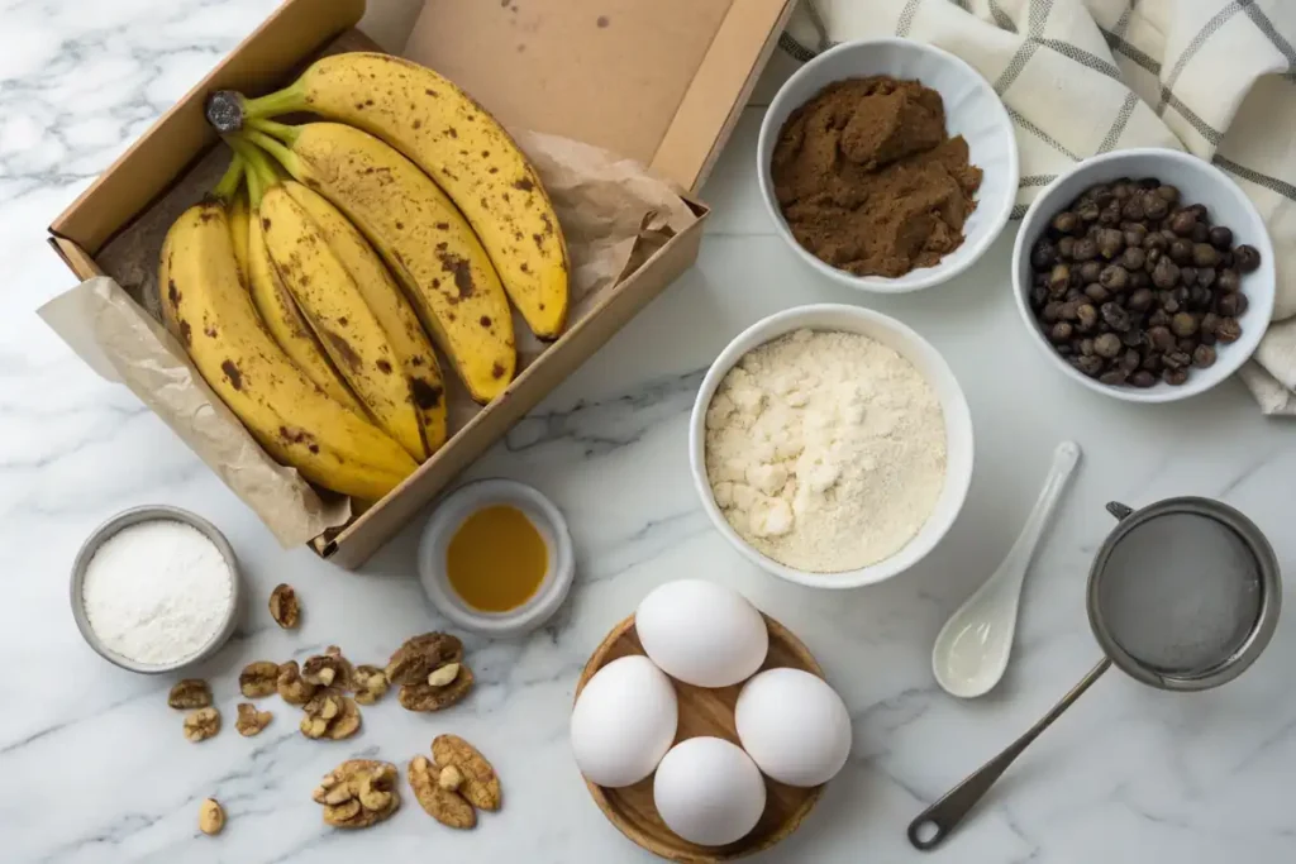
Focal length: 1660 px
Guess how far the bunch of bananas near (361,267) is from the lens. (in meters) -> about 0.725 meters
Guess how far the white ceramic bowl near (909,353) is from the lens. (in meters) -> about 0.745 meters
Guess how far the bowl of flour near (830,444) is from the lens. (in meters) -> about 0.726 meters
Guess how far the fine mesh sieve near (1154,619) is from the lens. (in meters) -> about 0.741 meters
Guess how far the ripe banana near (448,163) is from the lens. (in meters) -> about 0.742 meters
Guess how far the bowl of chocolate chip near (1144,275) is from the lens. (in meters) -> about 0.755 meters
